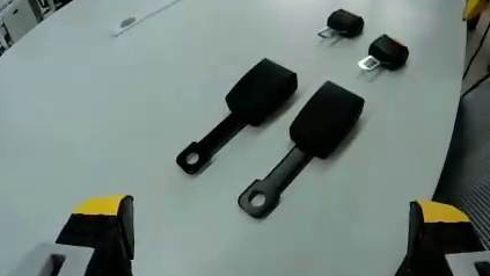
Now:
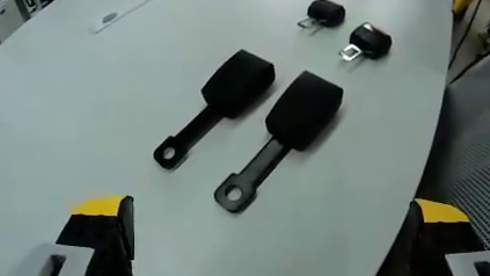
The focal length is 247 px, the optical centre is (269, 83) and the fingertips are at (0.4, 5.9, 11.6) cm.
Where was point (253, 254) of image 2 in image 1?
[274, 258]
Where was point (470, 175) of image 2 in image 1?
[484, 184]
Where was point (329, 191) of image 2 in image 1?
[350, 198]
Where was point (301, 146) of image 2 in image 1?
[324, 154]
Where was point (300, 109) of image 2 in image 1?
[323, 118]
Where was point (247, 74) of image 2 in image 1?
[270, 83]
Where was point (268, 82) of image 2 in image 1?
[290, 91]
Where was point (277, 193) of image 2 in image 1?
[299, 199]
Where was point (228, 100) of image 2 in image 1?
[252, 107]
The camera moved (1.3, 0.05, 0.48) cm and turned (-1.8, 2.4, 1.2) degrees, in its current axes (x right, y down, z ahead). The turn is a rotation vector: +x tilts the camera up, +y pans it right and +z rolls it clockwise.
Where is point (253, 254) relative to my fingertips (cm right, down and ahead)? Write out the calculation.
Same point in image 1: (274, 258)
Lens distortion: too large to triangulate
Depth ≈ 15.7 cm
Right of the camera ≈ -1.3 cm
Down from the camera ≈ 13.2 cm
Offset = (right, down, depth) − fingertips = (-1.3, 13.2, 15.7) − (0.4, 5.9, 11.6) = (-1.7, 7.3, 4.1) cm
Between the fingers? no
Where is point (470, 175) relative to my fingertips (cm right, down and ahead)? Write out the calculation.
Same point in image 1: (484, 184)
Lens distortion: too large to triangulate
Depth ≈ 15.4 cm
Right of the camera ≈ 18.0 cm
Down from the camera ≈ 8.2 cm
Offset = (right, down, depth) − fingertips = (18.0, 8.2, 15.4) − (0.4, 5.9, 11.6) = (17.6, 2.3, 3.8) cm
Between the fingers? no
